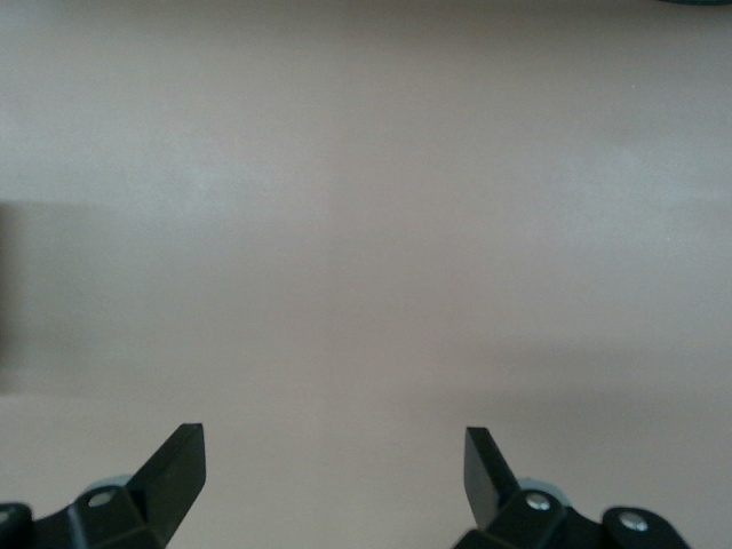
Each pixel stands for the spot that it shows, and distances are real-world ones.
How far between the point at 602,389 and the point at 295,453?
1.324ft

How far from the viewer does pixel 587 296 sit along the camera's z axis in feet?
1.800

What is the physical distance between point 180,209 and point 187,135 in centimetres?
9.3

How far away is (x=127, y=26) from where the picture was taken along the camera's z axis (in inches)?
21.35

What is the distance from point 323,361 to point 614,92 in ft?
1.597

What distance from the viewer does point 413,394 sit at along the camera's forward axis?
22.45 inches

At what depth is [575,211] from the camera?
0.541m

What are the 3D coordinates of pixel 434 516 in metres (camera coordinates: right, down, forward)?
(0.085, 0.313, 0.573)

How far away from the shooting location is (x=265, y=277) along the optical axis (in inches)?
22.16

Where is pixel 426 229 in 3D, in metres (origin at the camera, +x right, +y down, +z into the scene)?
(0.071, -0.058, 0.550)

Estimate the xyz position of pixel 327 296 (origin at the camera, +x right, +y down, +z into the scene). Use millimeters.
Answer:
(-52, 26, 562)

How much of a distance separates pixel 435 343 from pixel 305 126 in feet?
1.034

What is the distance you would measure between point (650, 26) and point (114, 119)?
0.662 meters

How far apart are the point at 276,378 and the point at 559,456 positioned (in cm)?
37.8

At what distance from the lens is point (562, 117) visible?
1.747 ft

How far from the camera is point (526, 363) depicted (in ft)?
1.841

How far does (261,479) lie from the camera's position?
1.926 feet

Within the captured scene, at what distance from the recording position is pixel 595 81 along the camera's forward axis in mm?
528
